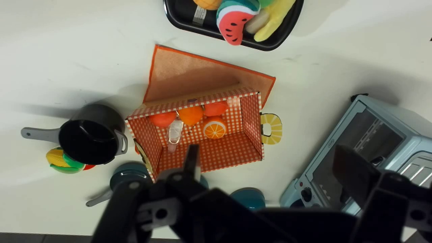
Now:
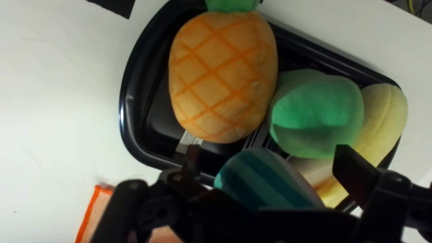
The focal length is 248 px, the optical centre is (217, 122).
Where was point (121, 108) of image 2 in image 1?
[164, 1]
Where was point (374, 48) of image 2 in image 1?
out of view
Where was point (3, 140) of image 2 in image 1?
[106, 25]
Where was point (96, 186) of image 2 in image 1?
[155, 45]
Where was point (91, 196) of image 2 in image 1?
[153, 51]
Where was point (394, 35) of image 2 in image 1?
out of view
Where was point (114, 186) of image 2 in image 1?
[163, 45]
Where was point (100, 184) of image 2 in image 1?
[156, 44]
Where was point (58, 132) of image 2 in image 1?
[132, 17]
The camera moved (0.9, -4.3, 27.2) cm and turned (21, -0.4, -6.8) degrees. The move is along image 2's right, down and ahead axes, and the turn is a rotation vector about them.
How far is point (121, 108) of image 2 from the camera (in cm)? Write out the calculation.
In image 1: (164, 1)
Lens distortion: small
Without the rotation = (164, 1) rotated by (-21, 0.4, 6.8) degrees = (179, 96)
Disparity in x = 179 − 121 = 58 px
Pixels from centre = 179 − 217 = -38 px
Depth = (focal length × move right − pixels from centre × move ahead) / disparity = (248 × 0.9 − (-38) × 27.2) / 58 = (223.2 − (-1033.6)) / 58 = 1256.8 / 58 = 21.7 cm
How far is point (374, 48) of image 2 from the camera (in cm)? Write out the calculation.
In image 1: out of view, so can't triangulate
Depth ≈ 24.1 cm
